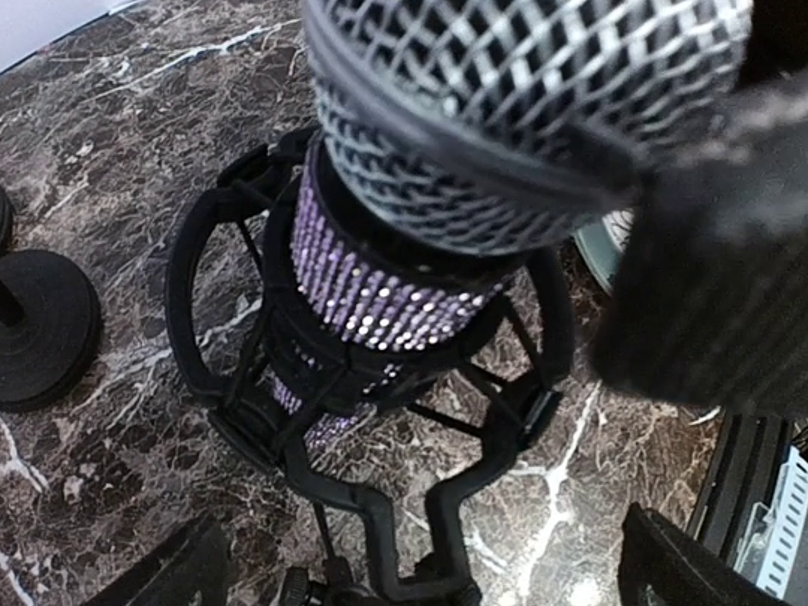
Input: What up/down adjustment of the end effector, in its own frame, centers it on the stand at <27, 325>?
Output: Down by 0.040 m
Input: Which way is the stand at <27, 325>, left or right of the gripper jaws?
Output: Left
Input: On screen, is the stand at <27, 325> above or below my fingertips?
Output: Above
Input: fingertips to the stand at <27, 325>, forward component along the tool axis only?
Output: 0.149 m
